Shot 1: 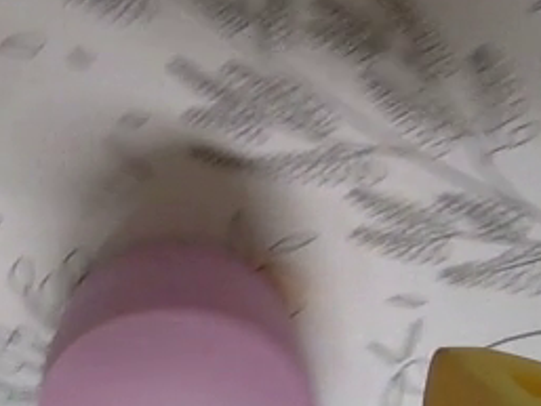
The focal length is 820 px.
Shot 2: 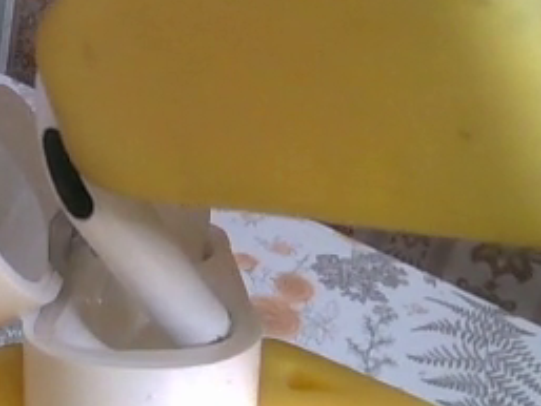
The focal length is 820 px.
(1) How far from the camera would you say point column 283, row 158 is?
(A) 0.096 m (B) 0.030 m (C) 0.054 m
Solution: (C)
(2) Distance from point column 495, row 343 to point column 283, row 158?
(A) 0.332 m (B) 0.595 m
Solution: (B)
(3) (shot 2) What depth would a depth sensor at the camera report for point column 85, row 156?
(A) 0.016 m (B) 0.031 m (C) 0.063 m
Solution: (C)
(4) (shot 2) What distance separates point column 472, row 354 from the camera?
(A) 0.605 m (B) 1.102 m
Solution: (A)
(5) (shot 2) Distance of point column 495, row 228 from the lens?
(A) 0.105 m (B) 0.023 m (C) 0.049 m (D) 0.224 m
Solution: (C)
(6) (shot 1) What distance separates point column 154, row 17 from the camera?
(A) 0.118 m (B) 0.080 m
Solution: (A)
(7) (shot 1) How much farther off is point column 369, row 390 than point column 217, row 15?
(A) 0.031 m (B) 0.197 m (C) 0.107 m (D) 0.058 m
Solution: (A)
